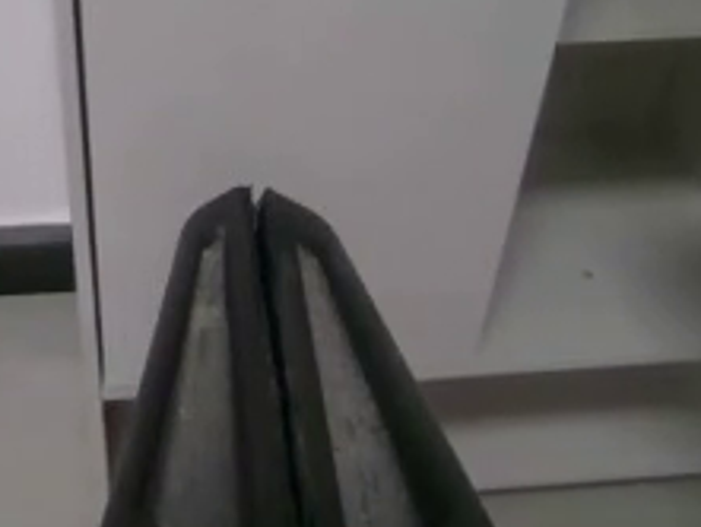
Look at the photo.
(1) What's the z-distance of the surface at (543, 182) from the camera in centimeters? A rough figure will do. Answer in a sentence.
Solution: The surface at (543, 182) sits about 73 cm away.
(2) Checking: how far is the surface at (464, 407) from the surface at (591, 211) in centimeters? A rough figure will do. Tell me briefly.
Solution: ~15 cm
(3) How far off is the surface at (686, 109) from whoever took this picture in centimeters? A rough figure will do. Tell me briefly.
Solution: Maybe 74 cm.
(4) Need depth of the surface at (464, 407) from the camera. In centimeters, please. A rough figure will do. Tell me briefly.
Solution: Depth: 72 cm.
